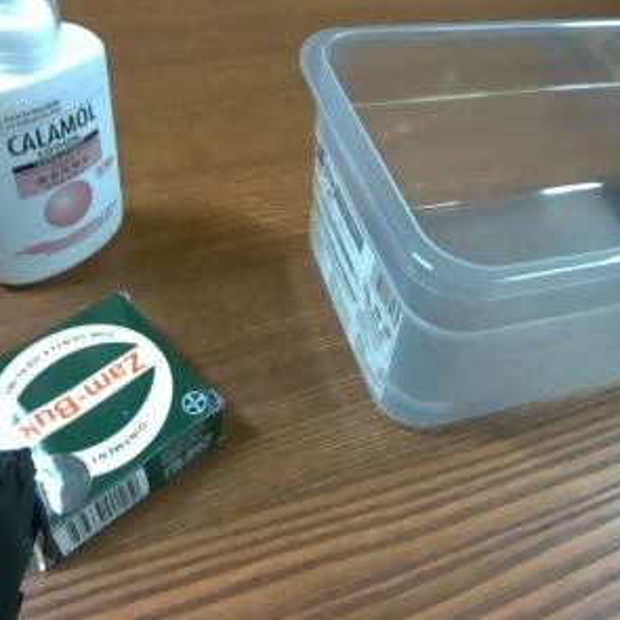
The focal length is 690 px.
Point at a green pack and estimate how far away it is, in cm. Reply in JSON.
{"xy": [91, 398], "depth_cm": 21.5}
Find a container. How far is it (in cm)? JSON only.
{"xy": [526, 282], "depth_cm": 18.9}
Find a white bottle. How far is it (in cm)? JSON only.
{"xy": [17, 104], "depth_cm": 21.7}
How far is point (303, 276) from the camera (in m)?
0.30
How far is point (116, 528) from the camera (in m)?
0.21
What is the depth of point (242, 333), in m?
0.27
